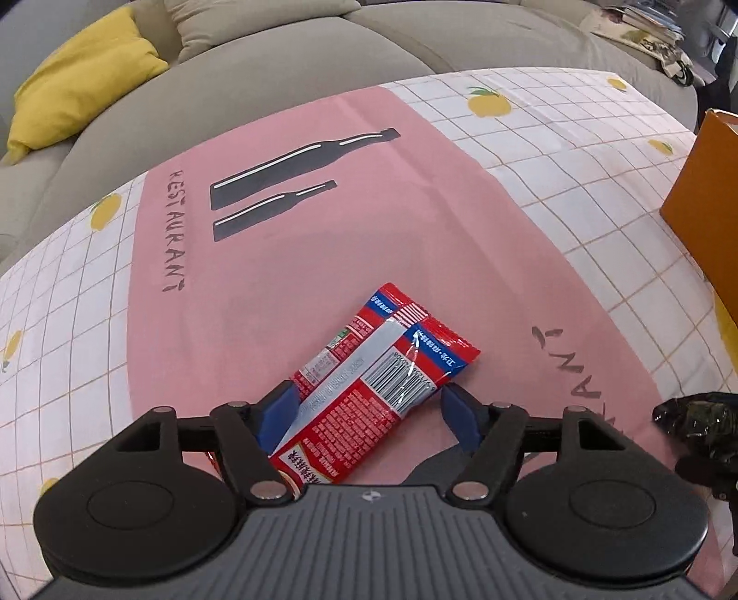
The spot at pixel (x=409, y=290) sits 19.4 centimeters from the camera.
Measured from the camera, the spot at pixel (x=507, y=97) is 32.0 centimeters away.
The direct distance between the spot at pixel (x=231, y=471) and the spot at pixel (x=229, y=341) works out to 13.4 centimeters.
Weighing the spot at pixel (x=198, y=92) against the spot at pixel (x=229, y=341) for camera distance, the nearer is the spot at pixel (x=229, y=341).
Between the spot at pixel (x=231, y=471) and the spot at pixel (x=426, y=314), the one that comes first in depth is the spot at pixel (x=231, y=471).
The spot at pixel (x=468, y=124) appears at a camera distance of 28.6 centimeters.
